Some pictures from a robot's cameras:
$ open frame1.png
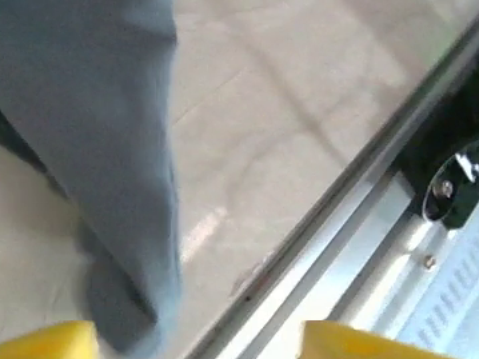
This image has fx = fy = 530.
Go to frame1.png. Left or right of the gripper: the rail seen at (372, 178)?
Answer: Right.
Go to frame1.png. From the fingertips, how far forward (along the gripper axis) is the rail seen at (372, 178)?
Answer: 22.4 centimetres.
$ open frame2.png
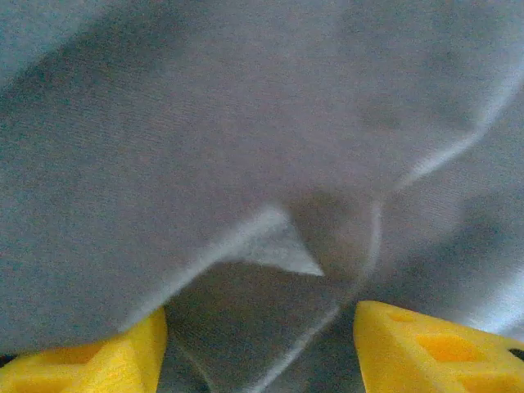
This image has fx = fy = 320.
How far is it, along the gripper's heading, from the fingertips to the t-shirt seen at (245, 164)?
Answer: 1.5 centimetres.
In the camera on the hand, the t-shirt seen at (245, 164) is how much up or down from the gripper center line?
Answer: 4.2 centimetres up.
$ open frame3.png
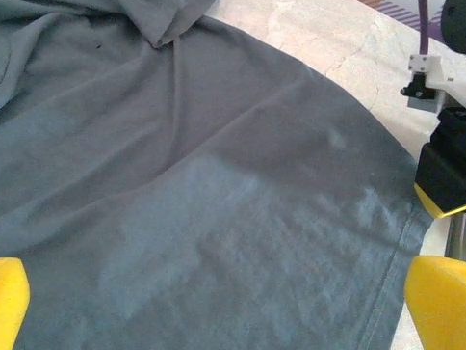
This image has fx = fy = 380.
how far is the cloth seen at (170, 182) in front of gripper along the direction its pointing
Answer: 21.2 centimetres.
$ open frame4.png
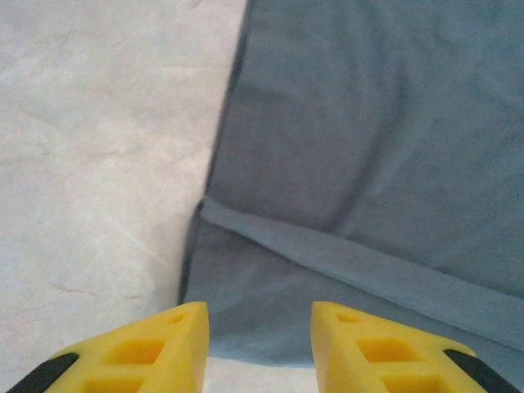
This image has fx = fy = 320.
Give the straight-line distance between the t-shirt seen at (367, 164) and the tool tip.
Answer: 17.9 centimetres.
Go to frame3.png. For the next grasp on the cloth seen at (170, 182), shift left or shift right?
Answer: Left.
